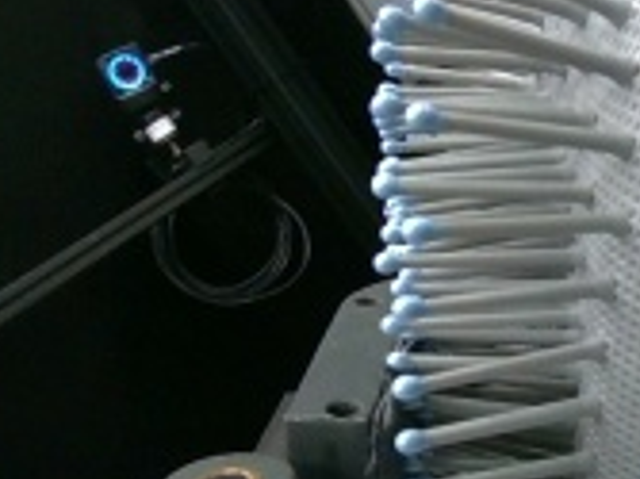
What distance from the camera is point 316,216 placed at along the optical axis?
163.3 cm

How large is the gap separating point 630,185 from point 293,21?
1.54 meters

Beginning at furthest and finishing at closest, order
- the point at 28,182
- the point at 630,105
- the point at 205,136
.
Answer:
the point at 205,136, the point at 28,182, the point at 630,105

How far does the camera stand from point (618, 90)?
7.8cm

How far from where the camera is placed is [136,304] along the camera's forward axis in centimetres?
145.5

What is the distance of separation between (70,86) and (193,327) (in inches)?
17.01

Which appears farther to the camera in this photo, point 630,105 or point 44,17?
point 44,17

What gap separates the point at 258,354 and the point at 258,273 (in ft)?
0.48

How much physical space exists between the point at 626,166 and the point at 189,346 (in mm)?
1442

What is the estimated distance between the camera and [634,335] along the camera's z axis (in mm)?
74

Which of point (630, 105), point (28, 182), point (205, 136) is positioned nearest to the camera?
point (630, 105)

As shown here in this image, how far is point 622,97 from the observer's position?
0.08 metres

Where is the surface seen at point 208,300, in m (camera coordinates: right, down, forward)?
(-0.183, 0.109, 1.523)

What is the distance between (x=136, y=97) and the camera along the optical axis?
1501 millimetres

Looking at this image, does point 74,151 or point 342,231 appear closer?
point 74,151

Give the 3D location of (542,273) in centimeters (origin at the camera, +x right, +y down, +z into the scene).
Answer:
(2.3, 0.4, 8.4)

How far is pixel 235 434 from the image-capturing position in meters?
1.49

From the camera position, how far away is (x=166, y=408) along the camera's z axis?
1.44 m

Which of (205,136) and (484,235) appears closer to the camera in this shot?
(484,235)

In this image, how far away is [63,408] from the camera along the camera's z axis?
1.35 metres

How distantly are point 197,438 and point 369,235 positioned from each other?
1.532ft

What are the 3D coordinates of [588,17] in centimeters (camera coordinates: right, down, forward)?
(2.7, -2.3, 8.3)
